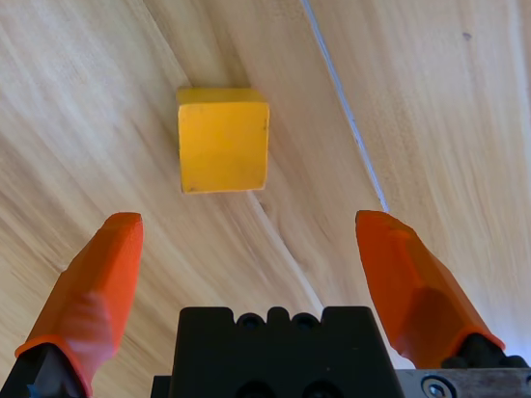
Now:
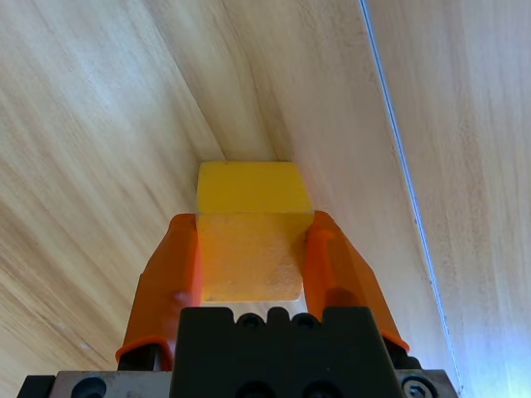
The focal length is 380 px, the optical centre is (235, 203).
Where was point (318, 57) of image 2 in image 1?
[259, 2]
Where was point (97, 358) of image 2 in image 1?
hidden
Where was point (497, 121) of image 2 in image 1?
[405, 48]
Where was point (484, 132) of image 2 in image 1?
[396, 58]
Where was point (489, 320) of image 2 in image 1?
[434, 233]
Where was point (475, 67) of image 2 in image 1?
[379, 4]
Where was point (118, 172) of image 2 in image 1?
[108, 110]
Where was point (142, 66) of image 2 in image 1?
[123, 17]
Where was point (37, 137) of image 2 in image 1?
[40, 82]
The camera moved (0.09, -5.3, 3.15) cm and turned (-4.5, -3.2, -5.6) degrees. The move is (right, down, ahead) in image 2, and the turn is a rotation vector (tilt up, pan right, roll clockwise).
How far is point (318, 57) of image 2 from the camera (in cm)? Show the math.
Same point in image 1: (259, 2)
Lens distortion: small
Without the rotation = (259, 2) rotated by (4.5, 3.2, 5.6) degrees = (304, -35)
Shift in y = -35 - 57 = -92 px
Pixels from centre = -35 - 203 = -238 px
Depth = (focal length * move down - pixels from centre * move ahead) / shift = (380 * (-5.3) - (-238) * 3.15) / (-92) = (-2014 - (-749.7)) / (-92) = -1264.3 / (-92) = 13.7 cm
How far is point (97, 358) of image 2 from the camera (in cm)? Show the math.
Same point in image 1: hidden, so can't triangulate
Depth ~ 21.0 cm
